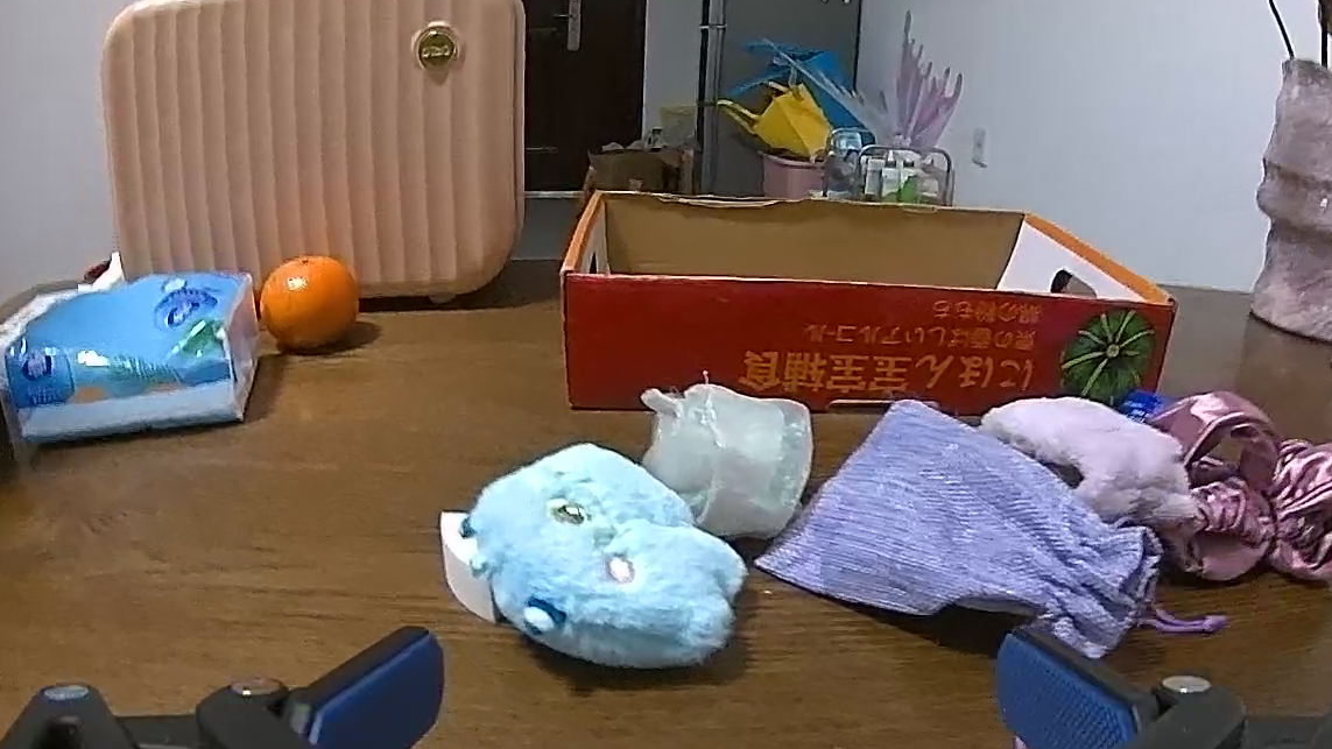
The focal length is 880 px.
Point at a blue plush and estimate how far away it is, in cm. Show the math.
Position in the image: (594, 558)
Edges: (494, 482), (715, 651)
Size in the image = √((715 - 494)² + (651 - 482)²) = 278 px
Actual size ≈ 8.5 cm
Distance = focal length × actual size / size in the image = 880 × 8.5 / 278 = 26.9 cm
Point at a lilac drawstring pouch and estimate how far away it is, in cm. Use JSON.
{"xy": [937, 516], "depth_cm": 28.1}
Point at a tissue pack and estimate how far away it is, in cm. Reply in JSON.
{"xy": [154, 353], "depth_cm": 36.5}
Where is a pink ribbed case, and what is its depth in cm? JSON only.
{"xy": [276, 117], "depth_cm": 49.0}
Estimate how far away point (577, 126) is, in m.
4.611
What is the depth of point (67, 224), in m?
2.360
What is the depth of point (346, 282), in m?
0.496
